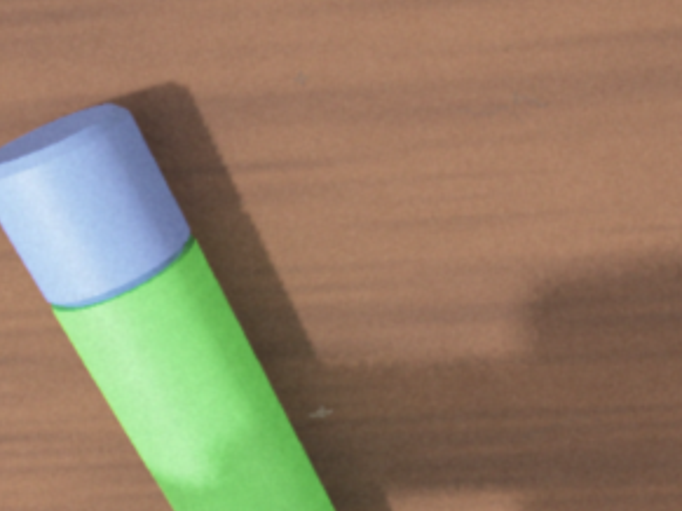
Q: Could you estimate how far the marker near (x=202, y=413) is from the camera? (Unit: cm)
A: about 10.4 cm
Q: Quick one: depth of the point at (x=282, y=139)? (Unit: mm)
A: about 105 mm
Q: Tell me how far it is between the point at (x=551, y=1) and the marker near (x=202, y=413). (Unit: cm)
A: about 5.3 cm
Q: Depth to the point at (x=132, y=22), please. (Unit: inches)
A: about 4.0 in
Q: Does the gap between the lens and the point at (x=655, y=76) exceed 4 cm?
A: yes
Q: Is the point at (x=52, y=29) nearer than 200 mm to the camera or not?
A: yes
